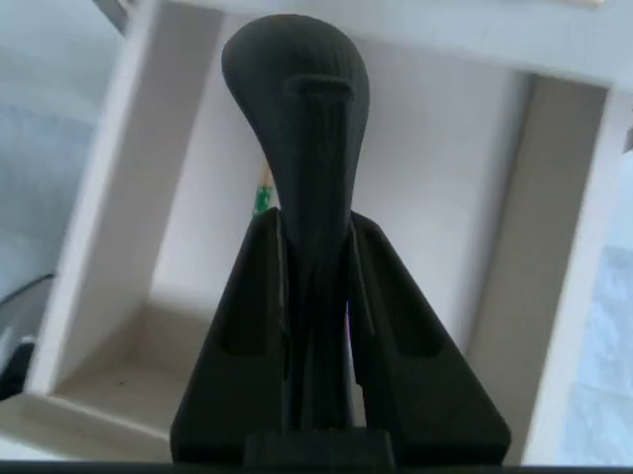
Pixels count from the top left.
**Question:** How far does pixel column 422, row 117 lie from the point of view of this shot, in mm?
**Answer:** approx. 415mm

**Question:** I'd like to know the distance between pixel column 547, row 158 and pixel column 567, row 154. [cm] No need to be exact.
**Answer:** approx. 3cm

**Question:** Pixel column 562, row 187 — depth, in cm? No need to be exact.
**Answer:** approx. 32cm

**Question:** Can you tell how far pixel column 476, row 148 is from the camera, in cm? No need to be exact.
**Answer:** approx. 41cm

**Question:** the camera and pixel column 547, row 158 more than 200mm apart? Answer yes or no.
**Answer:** yes

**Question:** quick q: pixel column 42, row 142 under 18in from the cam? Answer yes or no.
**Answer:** no

